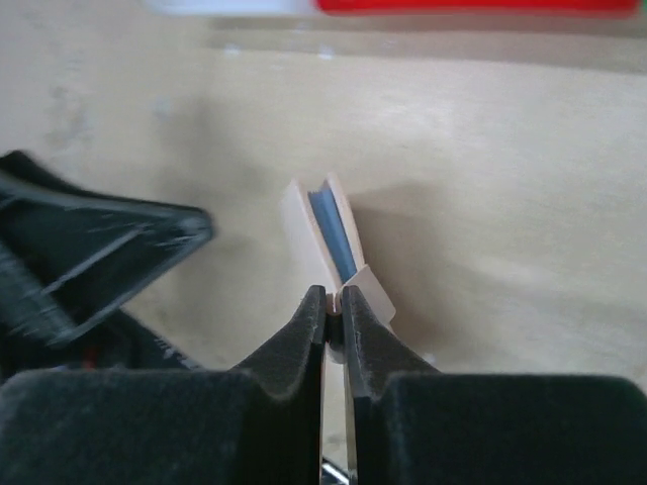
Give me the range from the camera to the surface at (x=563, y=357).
177 mm.
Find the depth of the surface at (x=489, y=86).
180 mm.
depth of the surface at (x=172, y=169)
318 mm.
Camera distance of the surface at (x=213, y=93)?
281 mm.
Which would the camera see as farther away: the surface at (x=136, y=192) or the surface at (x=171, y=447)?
The surface at (x=136, y=192).
